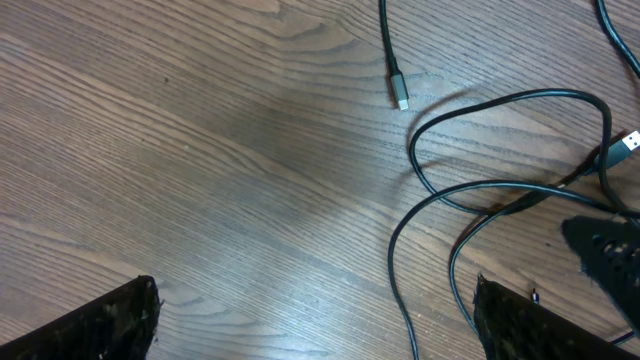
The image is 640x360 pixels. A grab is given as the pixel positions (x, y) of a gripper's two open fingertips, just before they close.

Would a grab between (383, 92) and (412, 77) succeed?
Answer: Yes

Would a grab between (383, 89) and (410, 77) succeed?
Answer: Yes

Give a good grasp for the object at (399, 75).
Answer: [[379, 92], [418, 79]]

